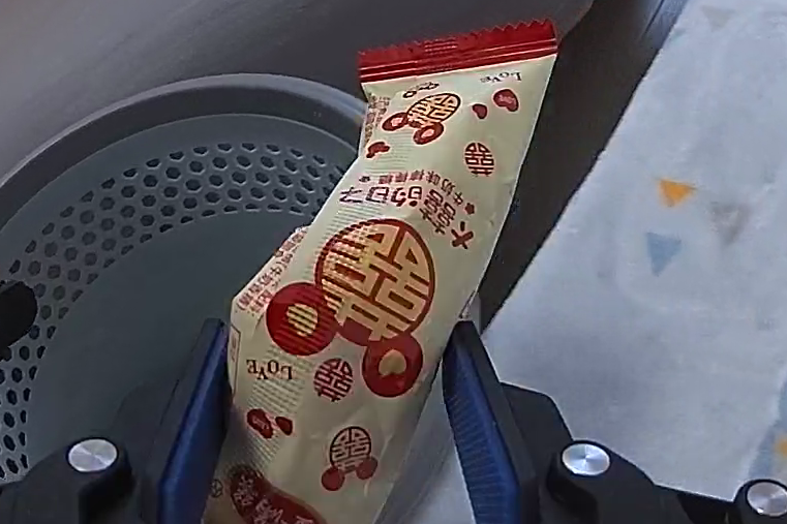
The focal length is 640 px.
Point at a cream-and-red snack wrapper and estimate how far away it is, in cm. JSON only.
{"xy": [340, 328], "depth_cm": 10.1}
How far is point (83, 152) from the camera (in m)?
0.327
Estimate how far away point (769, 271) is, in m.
0.193
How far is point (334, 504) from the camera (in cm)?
9.9
